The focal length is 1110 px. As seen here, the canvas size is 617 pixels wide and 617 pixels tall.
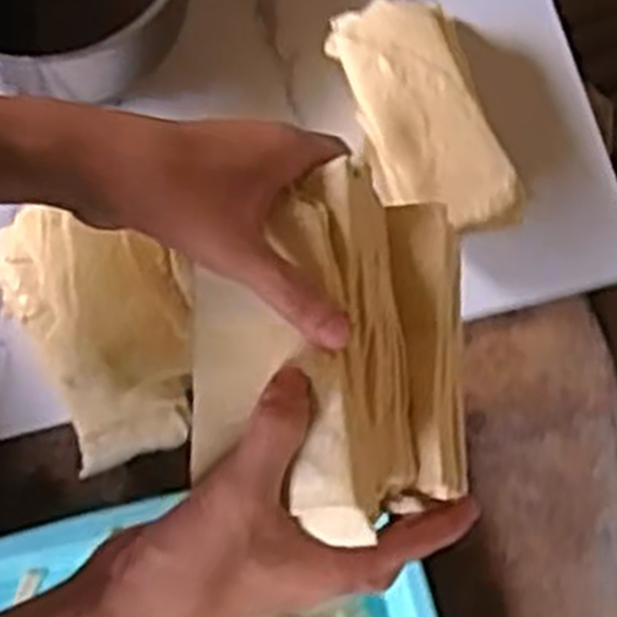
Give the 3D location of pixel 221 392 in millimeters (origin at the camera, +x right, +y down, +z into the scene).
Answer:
(-37, 35, 468)

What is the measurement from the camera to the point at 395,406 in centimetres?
47.5

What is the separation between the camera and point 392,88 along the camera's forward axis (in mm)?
640

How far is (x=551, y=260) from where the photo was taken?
69.0 cm

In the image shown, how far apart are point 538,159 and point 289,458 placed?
14.10 inches

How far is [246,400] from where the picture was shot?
0.465 metres

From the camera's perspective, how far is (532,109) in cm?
71.9

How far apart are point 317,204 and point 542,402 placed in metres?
0.280

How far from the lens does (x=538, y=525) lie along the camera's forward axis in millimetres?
671

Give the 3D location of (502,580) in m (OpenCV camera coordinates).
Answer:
(0.113, 0.160, 0.665)

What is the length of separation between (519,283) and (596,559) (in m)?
0.169

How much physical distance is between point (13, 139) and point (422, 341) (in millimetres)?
199

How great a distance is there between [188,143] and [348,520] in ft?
0.525

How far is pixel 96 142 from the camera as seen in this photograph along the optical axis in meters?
0.427

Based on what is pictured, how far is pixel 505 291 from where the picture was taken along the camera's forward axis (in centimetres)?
68.6

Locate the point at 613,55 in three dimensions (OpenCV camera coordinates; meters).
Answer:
(0.307, -0.255, 1.142)

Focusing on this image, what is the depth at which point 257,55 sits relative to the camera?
0.711 meters
